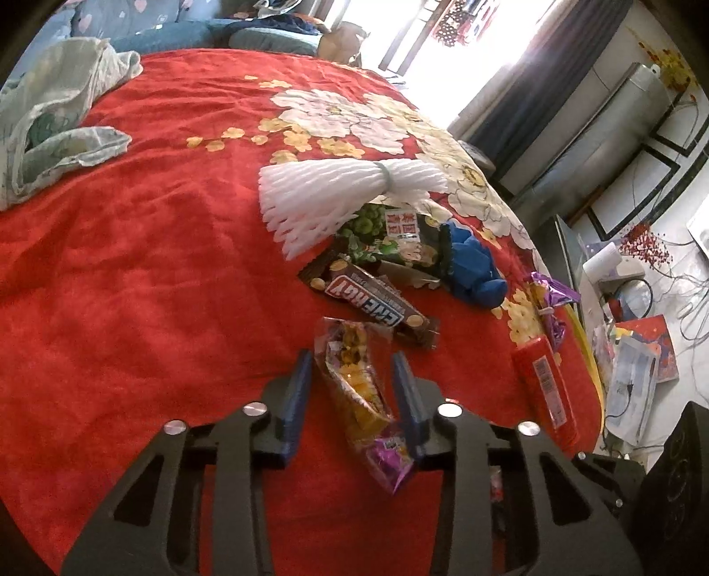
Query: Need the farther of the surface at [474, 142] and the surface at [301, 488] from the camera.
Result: The surface at [474, 142]
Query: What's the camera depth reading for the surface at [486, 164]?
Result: 1.516 meters
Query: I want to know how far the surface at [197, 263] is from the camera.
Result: 0.116 meters
